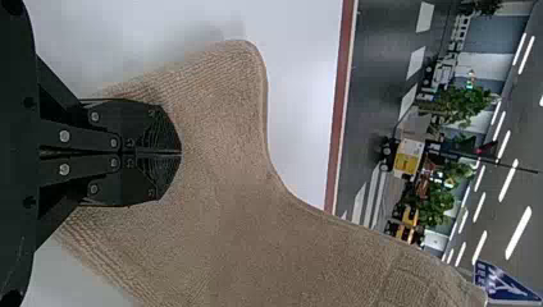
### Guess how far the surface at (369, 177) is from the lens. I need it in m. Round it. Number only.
5.1

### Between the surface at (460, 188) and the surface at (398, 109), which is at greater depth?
surface at (460, 188)

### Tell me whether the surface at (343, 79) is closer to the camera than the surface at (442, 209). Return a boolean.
True

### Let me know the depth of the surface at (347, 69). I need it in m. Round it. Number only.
2.9

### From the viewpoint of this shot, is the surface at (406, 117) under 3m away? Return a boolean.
False

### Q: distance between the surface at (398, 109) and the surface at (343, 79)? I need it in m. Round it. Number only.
3.6

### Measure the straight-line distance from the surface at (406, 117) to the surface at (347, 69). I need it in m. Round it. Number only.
4.8

